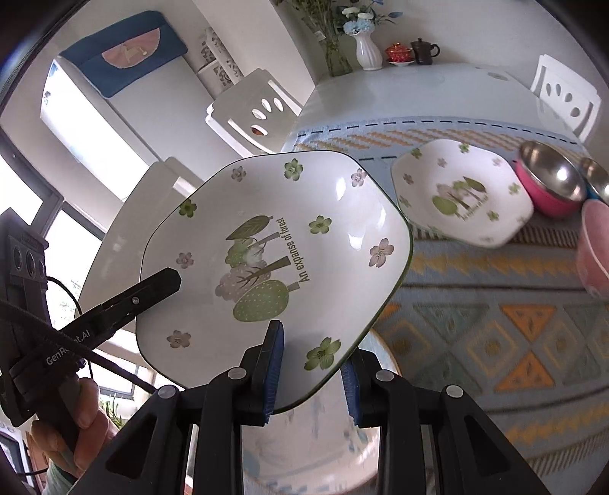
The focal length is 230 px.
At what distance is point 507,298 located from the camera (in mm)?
182

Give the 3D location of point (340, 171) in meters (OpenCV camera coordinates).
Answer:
(0.023, -0.068, 0.151)

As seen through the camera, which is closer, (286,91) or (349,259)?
(349,259)

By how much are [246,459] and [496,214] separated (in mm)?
421

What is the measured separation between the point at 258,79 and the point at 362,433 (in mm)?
839

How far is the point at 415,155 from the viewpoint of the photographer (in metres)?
0.278

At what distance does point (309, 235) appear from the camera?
157mm

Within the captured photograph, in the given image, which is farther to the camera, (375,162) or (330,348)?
(375,162)

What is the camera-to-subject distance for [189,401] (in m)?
0.067

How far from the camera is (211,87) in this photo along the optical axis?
828mm

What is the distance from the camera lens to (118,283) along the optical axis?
0.936ft

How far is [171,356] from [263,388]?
9.2 cm

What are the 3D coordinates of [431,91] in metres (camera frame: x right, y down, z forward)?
(0.321, -0.463, 0.413)

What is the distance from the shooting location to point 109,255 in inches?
10.66

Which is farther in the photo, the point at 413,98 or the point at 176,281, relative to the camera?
the point at 413,98

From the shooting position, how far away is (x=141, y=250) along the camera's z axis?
0.321 meters

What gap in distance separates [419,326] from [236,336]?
17.4 centimetres
